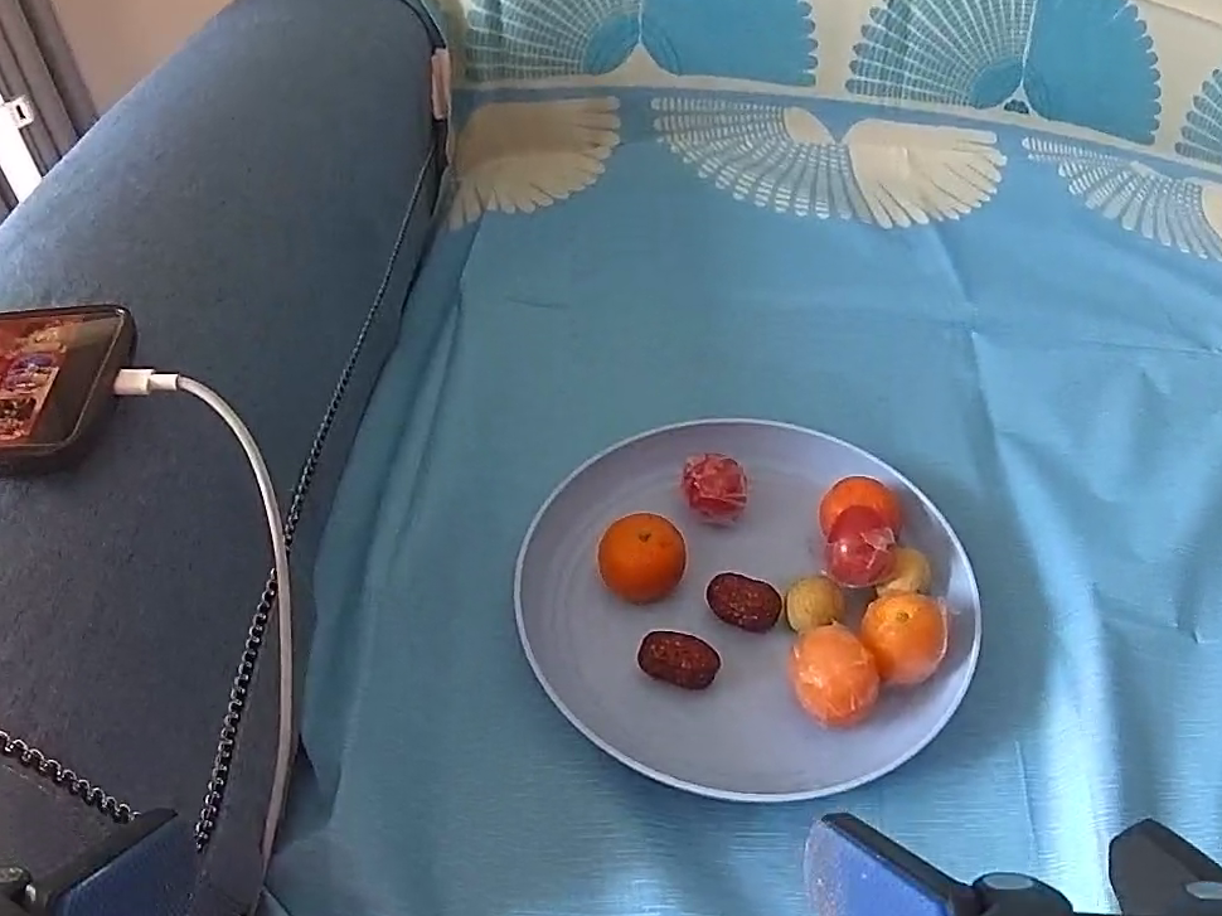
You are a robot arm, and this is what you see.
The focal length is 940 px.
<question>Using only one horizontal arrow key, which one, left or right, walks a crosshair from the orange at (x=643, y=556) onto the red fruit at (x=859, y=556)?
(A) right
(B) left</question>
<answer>(A) right</answer>
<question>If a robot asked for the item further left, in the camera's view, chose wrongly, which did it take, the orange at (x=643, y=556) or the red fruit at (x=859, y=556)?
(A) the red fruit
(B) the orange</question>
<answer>(A) the red fruit</answer>
